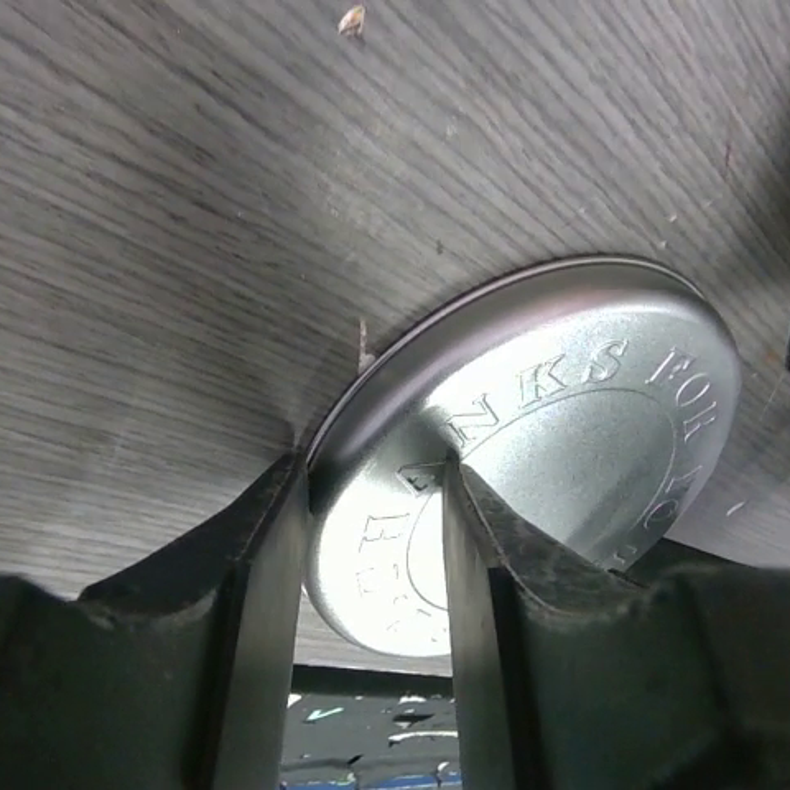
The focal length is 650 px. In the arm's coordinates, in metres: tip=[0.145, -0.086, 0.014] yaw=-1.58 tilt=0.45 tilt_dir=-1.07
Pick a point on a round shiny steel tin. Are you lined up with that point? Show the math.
Round shiny steel tin: pixel (575, 379)
Where the gripper would land: (370, 471)
Offset right in the image ~ 0.047 m
Offset up in the image ~ 0.018 m
Image right, in the arm's axes = (cos(yaw), sin(yaw)) = (cos(-1.58), sin(-1.58)) = (-0.009, -1.000)
Image up, in the arm's axes = (-sin(yaw), cos(yaw)) = (1.000, -0.009)
Move = offset right * image right + offset up * image up = 0.047 * (-0.009, -1.000) + 0.018 * (1.000, -0.009) = (0.018, -0.047) m
Goal = tip + move = (0.145, -0.086) + (0.018, -0.047) = (0.163, -0.133) m
Length of the move = sqrt(0.018**2 + (-0.047)**2) = 0.050 m
Lined up (within 0.02 m)? 0.050 >= 0.02, so no
